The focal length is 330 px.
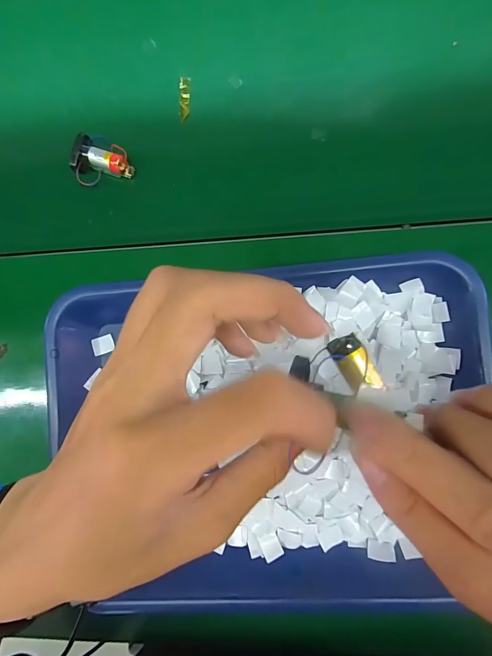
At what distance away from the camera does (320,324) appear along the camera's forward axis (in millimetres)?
120

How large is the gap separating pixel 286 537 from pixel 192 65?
16.34 inches

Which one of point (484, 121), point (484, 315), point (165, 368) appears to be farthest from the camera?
point (484, 121)

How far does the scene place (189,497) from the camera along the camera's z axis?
120mm

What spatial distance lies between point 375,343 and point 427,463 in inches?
6.46

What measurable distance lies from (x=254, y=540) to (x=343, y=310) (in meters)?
0.199

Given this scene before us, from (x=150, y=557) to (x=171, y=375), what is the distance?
0.067 m

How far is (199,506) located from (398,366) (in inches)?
7.83

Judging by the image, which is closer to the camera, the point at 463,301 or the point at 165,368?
the point at 165,368

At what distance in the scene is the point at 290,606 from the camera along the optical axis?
0.247 metres

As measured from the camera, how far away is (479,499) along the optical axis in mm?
98

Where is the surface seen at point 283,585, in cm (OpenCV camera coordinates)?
(2.9, 19.7, 25.4)

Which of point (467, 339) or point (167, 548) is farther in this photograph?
point (467, 339)

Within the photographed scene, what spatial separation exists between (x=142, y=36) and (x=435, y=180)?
33.9 cm

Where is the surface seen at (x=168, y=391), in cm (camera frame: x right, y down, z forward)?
(-2.4, 1.9, 10.2)

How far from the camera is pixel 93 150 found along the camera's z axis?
0.945 ft

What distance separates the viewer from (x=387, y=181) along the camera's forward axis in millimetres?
412

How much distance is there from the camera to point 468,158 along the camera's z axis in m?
0.354

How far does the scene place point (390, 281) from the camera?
10.34 inches

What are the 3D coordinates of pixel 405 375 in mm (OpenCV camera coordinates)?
(127, 38, 264)

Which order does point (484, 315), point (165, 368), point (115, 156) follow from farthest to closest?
1. point (115, 156)
2. point (484, 315)
3. point (165, 368)

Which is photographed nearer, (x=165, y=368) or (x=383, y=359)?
(x=165, y=368)

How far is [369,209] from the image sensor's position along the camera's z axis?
1.419 ft
